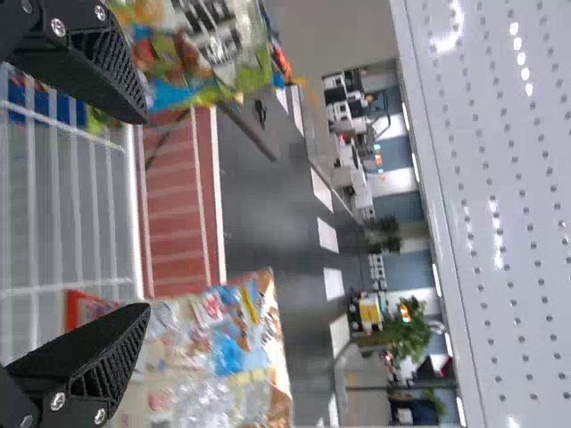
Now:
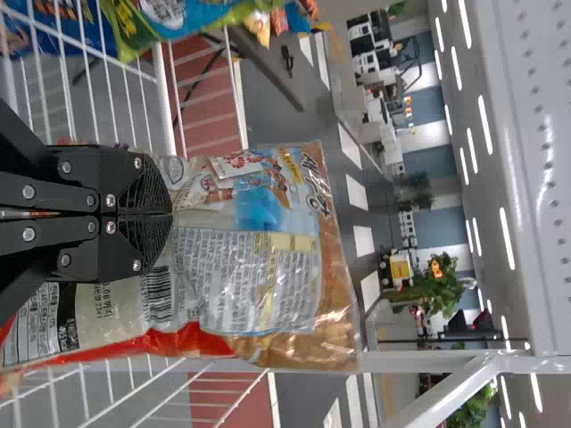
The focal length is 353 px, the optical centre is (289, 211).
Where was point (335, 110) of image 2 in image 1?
[308, 155]
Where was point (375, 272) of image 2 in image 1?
[344, 315]
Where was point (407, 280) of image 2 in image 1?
[376, 324]
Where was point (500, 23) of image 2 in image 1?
[432, 127]
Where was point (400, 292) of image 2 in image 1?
[369, 336]
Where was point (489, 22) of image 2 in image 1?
[423, 125]
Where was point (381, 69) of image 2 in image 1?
[353, 117]
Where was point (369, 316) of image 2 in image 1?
[338, 362]
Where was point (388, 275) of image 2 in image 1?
[358, 319]
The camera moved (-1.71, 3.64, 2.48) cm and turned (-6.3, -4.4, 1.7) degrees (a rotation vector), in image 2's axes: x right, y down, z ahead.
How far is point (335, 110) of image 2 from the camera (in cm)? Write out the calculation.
In image 1: (308, 155)
Lens distortion: small
Corrected for the turn = (308, 155) rotated by (6.3, 4.4, -1.7) degrees = (334, 113)
Disparity in y = 113 - 110 = 3 px, too small to triangulate
Estimated depth ≈ 604.2 cm
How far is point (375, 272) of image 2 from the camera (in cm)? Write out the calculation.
In image 1: (344, 315)
Lens distortion: small
Corrected for the turn = (344, 315) rotated by (6.3, 4.4, -1.7) degrees = (373, 273)
Disparity in x = 373 - 375 = -2 px, too small to triangulate
Estimated depth ≈ 682.0 cm
